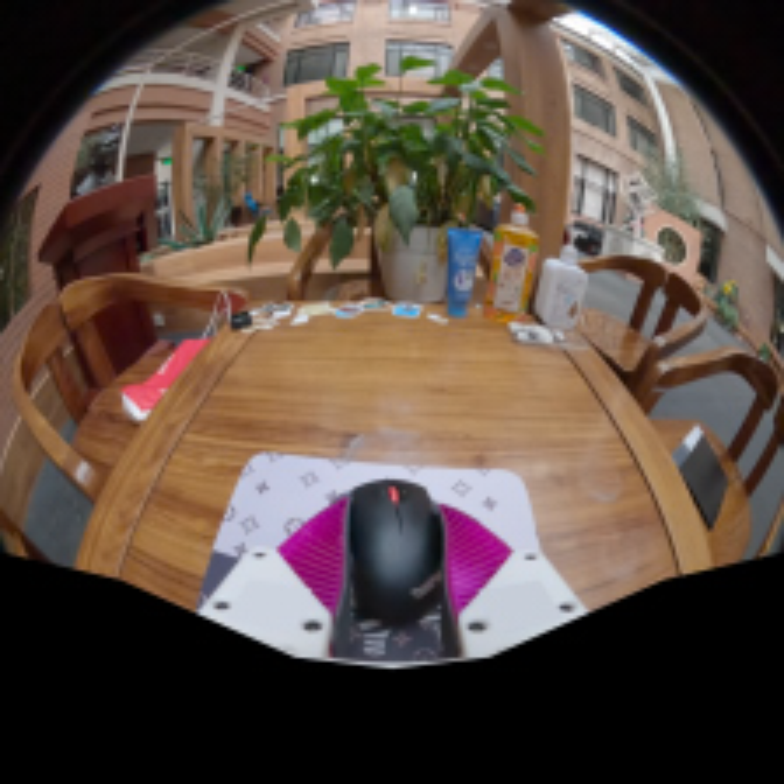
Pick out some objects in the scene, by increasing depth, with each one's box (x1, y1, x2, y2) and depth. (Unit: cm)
1. white patterned mouse pad: [200, 452, 539, 658]; 23.8 cm
2. yellow liquid bottle: [483, 206, 539, 322]; 44.7 cm
3. blue tube: [448, 228, 483, 318]; 46.7 cm
4. red bag: [122, 340, 210, 424]; 47.9 cm
5. white plastic bottle: [536, 245, 588, 329]; 48.8 cm
6. wooden chair: [287, 228, 385, 301]; 93.5 cm

